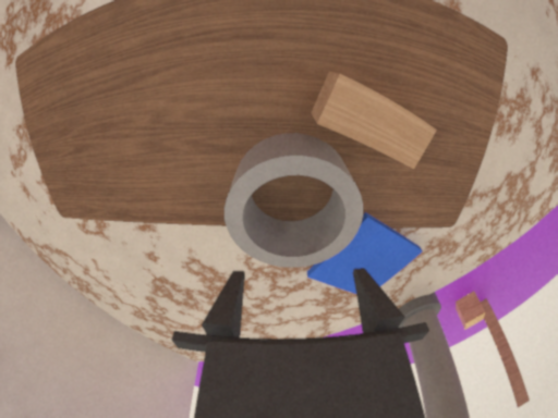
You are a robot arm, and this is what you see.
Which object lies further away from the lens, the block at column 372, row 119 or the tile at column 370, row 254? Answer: The tile.
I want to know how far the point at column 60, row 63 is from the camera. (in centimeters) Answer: 12.6 cm.
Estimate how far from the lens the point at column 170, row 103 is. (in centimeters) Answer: 16.5 cm.
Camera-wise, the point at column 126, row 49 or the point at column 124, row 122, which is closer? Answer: The point at column 126, row 49.
